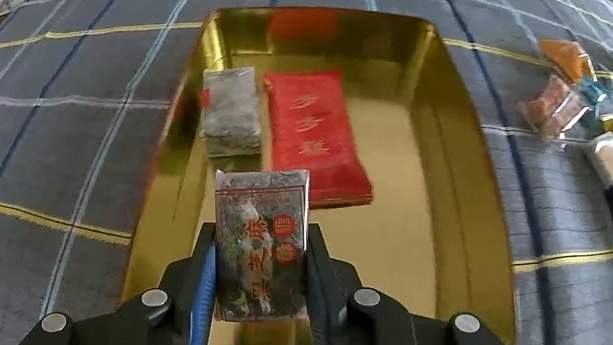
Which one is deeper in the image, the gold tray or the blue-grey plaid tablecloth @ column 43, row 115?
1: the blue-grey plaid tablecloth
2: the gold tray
1: the blue-grey plaid tablecloth
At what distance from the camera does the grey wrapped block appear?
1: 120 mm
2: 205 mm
2: 205 mm
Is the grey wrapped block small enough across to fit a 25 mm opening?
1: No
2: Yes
1: No
